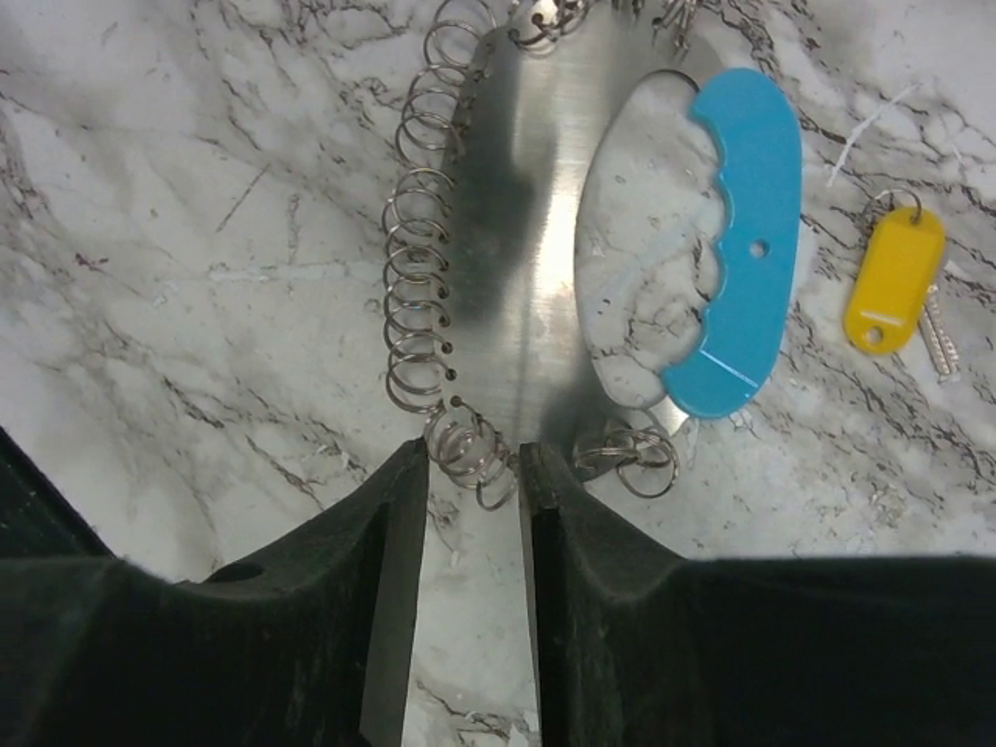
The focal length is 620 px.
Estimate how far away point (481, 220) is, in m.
0.218
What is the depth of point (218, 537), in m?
0.237
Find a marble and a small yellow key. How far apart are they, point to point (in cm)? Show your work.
Marble: at (198, 164), depth ≈ 22.9 cm
Small yellow key: at (904, 256), depth ≈ 19.6 cm
Difference across the image ≈ 24.8 cm
Depth difference = 22.9 − 19.6 = 3.3 cm
Total distance = √(difference across the image² + depth difference²) = √(24.8² + 3.3²) = 25.0 cm
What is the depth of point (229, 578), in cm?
6.9
